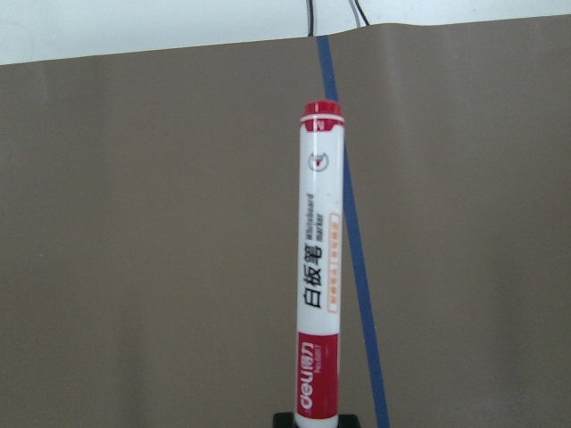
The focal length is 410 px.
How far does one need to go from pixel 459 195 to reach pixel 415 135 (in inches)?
2.37

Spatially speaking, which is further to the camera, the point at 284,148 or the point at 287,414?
the point at 284,148

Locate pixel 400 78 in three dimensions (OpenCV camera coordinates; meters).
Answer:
(0.092, -0.111, 0.333)

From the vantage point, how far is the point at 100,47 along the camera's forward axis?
1.322 feet

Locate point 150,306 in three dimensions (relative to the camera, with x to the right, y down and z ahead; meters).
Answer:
(-0.106, 0.071, 0.324)

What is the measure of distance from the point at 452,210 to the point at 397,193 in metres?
0.047

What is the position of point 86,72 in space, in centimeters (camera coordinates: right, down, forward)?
(-15.9, -11.5, 33.1)

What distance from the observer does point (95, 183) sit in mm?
327

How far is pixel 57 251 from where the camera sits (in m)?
0.322

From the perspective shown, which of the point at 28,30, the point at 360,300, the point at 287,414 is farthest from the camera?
the point at 28,30

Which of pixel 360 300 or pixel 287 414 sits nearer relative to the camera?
pixel 287 414

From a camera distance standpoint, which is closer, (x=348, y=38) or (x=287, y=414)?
(x=287, y=414)

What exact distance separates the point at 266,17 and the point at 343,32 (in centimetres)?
11.6

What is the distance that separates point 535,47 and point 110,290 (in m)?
0.398

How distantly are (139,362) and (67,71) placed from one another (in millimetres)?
237

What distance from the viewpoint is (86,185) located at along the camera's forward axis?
326mm

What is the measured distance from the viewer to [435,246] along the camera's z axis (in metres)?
0.330

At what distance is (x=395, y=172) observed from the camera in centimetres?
33.1

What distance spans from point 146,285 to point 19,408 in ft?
0.432

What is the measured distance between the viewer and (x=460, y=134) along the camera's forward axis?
0.336m

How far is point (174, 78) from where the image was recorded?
0.335 meters

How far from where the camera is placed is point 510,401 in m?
0.327

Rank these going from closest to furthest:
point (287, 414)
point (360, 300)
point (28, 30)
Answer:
point (287, 414) → point (360, 300) → point (28, 30)
